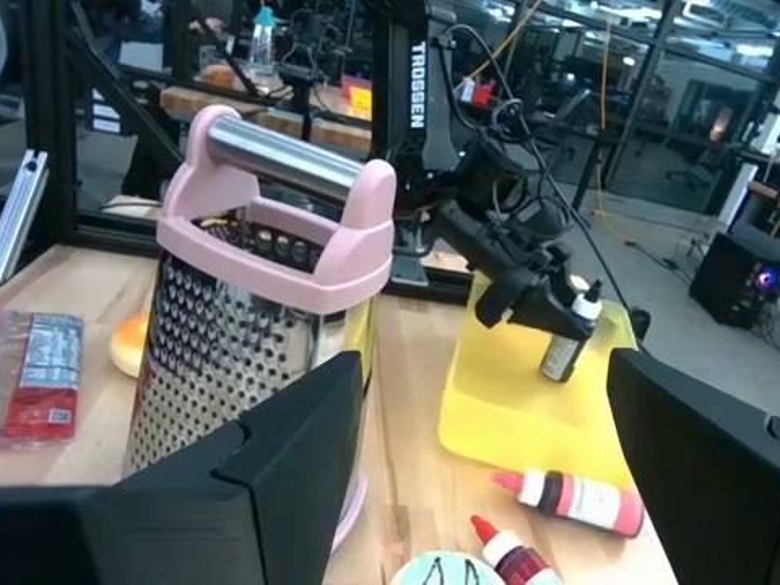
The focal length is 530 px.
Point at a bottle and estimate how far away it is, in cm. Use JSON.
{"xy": [571, 496], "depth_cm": 40.2}
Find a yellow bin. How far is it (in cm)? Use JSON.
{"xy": [524, 421], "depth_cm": 42.3}
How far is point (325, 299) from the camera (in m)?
0.251
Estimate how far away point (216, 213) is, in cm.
30.0
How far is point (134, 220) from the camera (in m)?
0.670
